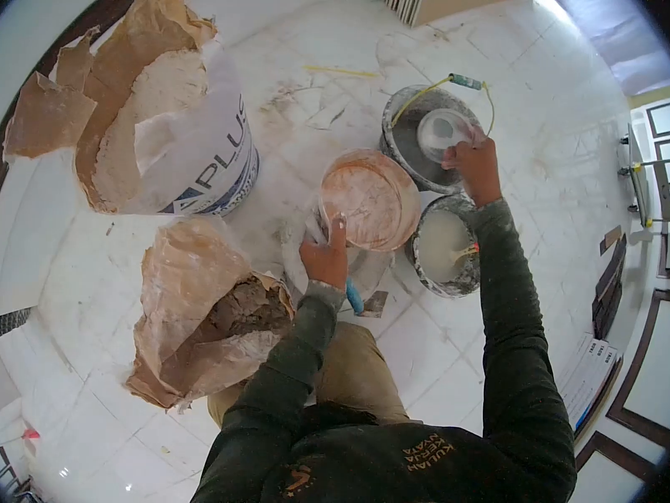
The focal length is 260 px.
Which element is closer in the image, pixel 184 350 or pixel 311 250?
pixel 311 250

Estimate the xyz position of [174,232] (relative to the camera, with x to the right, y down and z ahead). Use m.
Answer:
(-0.301, -0.035, 0.419)

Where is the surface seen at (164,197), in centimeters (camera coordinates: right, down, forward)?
(-20.3, -6.5, 25.8)

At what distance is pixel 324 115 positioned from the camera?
693mm

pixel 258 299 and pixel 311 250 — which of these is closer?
pixel 311 250

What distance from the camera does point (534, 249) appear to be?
2.695ft

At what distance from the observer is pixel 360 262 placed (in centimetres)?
66.7

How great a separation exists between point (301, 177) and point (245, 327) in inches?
17.35

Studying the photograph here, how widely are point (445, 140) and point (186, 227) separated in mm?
500

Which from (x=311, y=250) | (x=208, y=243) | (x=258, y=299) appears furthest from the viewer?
(x=258, y=299)

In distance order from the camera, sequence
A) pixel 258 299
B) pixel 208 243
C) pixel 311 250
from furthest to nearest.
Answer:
pixel 258 299 → pixel 208 243 → pixel 311 250

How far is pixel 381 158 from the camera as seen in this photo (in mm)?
430

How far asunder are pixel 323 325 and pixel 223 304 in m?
0.38

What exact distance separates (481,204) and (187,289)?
0.49 meters

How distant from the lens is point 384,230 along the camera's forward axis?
1.469 ft

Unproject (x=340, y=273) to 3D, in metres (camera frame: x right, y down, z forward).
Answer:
(0.007, 0.031, 0.356)

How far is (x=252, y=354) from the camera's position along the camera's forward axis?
47.1 centimetres

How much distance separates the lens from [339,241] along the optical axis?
354 millimetres

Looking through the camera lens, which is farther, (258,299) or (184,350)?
(258,299)

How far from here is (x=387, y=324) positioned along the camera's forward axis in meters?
0.73

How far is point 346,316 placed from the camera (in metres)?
0.72

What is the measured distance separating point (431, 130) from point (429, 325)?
582 millimetres

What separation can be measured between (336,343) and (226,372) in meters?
0.27
